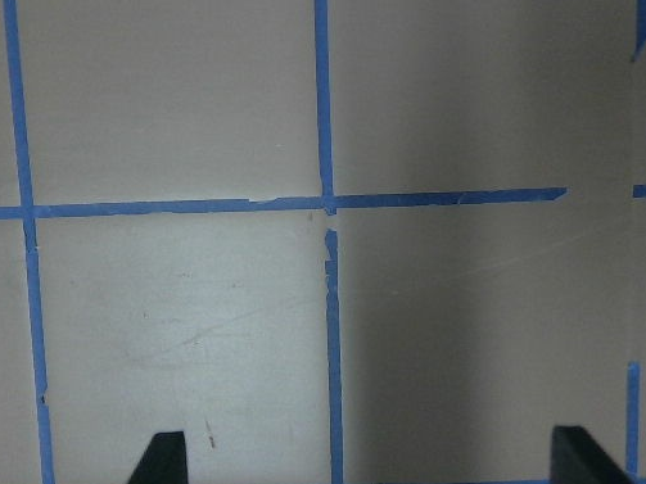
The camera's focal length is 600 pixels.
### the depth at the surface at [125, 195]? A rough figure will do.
roughly 472 millimeters

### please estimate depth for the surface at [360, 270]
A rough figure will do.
roughly 476 millimeters

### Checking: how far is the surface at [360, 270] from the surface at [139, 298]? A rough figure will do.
roughly 180 millimeters

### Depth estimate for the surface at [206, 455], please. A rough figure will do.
roughly 498 millimeters

